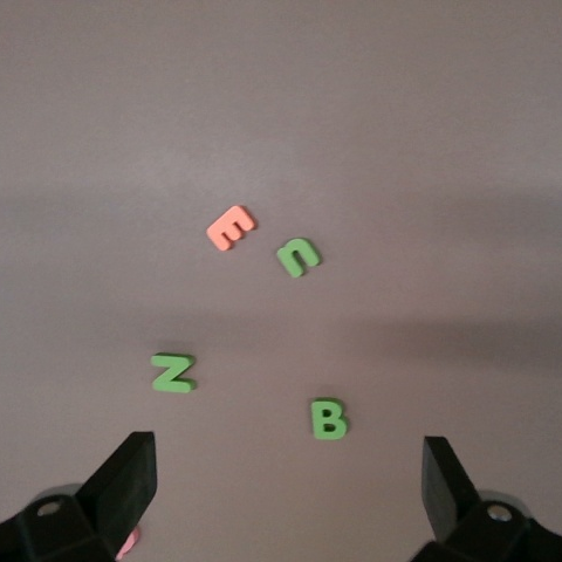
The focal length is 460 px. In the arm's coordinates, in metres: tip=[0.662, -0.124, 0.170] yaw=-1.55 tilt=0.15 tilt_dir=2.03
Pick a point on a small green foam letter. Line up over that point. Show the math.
Small green foam letter: pixel (329, 422)
Going straight down, the gripper lands at: (337, 334)
Offset right in the picture ≈ -0.006 m
Offset up in the picture ≈ -0.066 m
Picture right, in the arm's axes = (cos(yaw), sin(yaw)) = (cos(-1.55), sin(-1.55)) = (0.021, -1.000)
Picture up, in the arm's axes = (-sin(yaw), cos(yaw)) = (1.000, 0.021)
Move = offset right × picture right + offset up × picture up = -0.006 × (0.021, -1.000) + (-0.066) × (1.000, 0.021) = (-0.066, 0.005) m
Goal = tip + move = (0.662, -0.124) + (-0.066, 0.005) = (0.596, -0.119) m
Distance to move = √((-0.066)² + 0.005²) = 0.066 m
Lined up to begin with (within 0.02 m)? 0.066 ≥ 0.02, so no
